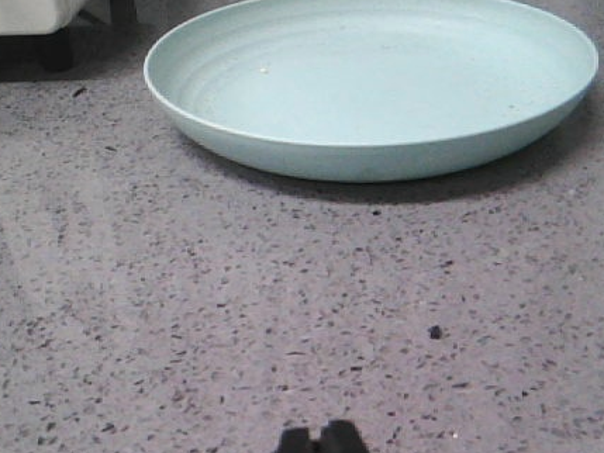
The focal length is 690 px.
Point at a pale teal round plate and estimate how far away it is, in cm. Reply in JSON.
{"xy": [373, 80], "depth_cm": 35.2}
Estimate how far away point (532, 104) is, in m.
0.318
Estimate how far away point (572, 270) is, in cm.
22.5
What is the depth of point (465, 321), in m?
0.206
